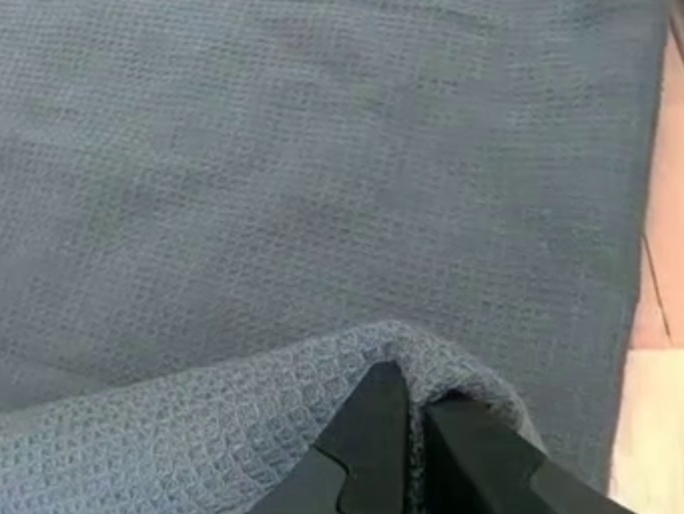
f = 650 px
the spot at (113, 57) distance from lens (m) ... 0.28
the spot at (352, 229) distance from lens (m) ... 0.23
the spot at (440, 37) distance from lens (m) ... 0.25
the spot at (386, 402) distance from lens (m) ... 0.09
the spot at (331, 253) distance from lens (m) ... 0.23
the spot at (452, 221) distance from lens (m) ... 0.23
